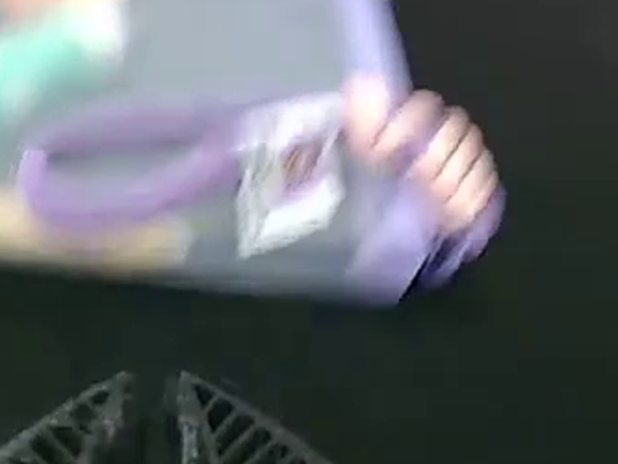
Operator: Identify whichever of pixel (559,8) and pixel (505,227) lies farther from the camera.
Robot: pixel (559,8)
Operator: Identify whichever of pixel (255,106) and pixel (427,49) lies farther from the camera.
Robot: pixel (427,49)
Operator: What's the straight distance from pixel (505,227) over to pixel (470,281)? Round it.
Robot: 1 inch
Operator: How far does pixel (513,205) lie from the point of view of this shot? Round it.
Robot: 12 inches
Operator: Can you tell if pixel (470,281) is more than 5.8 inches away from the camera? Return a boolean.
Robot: true
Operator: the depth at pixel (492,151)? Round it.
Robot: 12 inches
